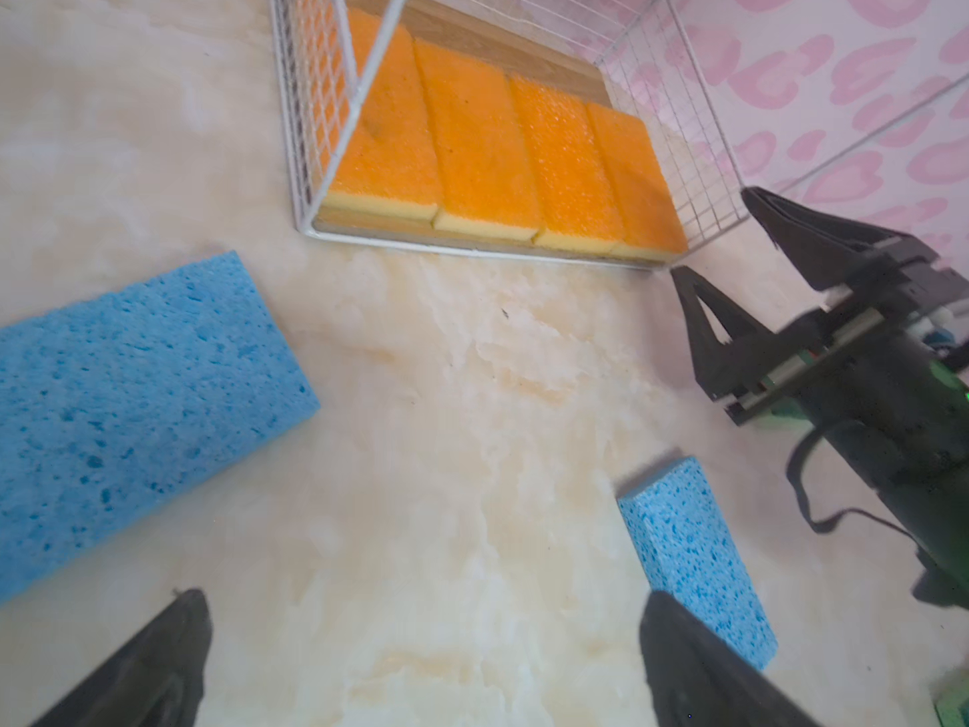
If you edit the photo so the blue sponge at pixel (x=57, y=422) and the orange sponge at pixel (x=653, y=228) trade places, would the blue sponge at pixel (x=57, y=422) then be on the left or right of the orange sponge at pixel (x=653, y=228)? right
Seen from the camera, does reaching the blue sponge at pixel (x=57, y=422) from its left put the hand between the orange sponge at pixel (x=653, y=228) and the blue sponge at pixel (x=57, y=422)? no
